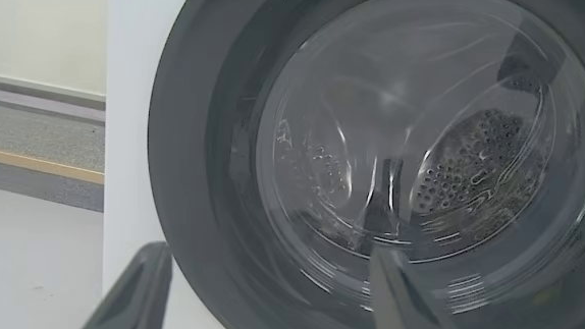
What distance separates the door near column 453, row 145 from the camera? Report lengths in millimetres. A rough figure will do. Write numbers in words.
Four hundred seventy-two millimetres.
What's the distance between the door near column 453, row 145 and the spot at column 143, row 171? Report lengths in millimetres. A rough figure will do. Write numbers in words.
Three hundred nine millimetres.
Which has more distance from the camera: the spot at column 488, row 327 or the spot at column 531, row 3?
The spot at column 488, row 327.
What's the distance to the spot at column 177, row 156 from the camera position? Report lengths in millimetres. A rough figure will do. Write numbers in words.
Four hundred sixty-nine millimetres.
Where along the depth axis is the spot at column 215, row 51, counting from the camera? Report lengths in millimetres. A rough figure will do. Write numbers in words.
Four hundred thirty-eight millimetres.
